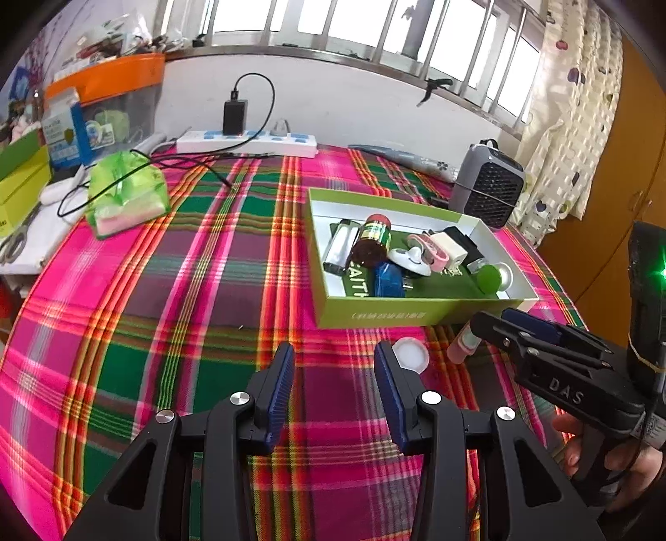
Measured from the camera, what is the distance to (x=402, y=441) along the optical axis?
0.066m

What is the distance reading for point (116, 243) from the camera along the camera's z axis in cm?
18.7

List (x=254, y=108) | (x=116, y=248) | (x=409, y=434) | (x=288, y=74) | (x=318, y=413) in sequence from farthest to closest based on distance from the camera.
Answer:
(x=254, y=108)
(x=288, y=74)
(x=116, y=248)
(x=318, y=413)
(x=409, y=434)

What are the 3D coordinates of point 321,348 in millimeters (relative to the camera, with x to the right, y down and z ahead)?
(-7, 44, 169)

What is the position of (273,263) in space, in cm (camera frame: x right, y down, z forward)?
(-5.0, -1.7, 21.4)

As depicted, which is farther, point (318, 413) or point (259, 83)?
point (259, 83)

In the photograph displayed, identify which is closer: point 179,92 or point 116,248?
point 116,248

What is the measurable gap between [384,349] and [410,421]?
0.041 metres

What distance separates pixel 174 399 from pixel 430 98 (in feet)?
2.602

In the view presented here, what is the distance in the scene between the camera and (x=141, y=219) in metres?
0.206

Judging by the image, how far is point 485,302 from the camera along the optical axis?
0.190 meters

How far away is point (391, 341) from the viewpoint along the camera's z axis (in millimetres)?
185

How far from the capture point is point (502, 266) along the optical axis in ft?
0.807

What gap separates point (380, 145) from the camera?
624 mm

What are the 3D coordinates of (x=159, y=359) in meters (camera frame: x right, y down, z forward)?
(-0.112, 0.049, 0.134)

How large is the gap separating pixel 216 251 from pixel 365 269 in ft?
0.444

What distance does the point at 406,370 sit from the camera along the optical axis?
0.311ft

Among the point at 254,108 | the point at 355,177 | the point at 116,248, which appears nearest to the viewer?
the point at 116,248

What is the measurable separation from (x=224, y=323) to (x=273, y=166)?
281 mm

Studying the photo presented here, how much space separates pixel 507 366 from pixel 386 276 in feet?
0.475

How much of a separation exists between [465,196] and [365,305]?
0.906ft

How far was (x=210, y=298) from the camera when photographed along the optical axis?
0.176 metres

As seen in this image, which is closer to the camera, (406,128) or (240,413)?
(240,413)
